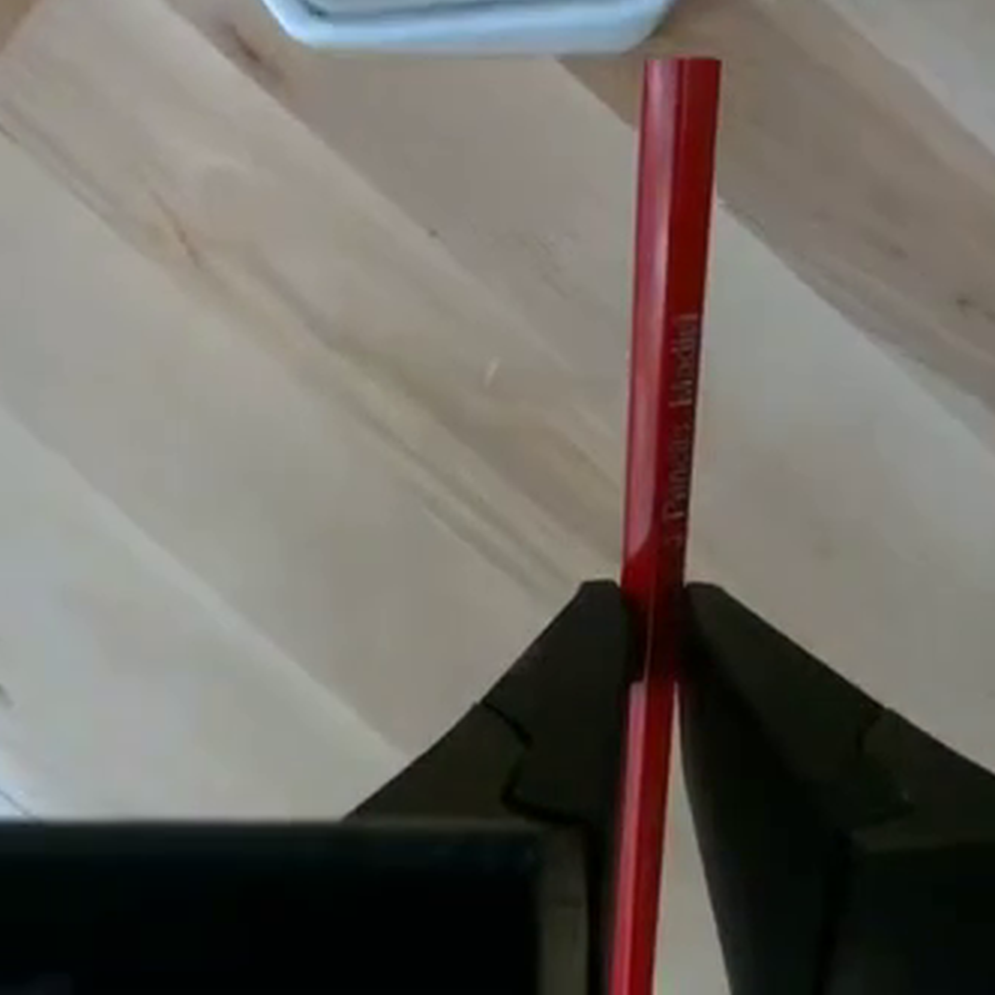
the red pencil at pixel <660, 427> alignment move from the gripper axis (centimetres; positive means left and down)	(+0.2, -2.5)
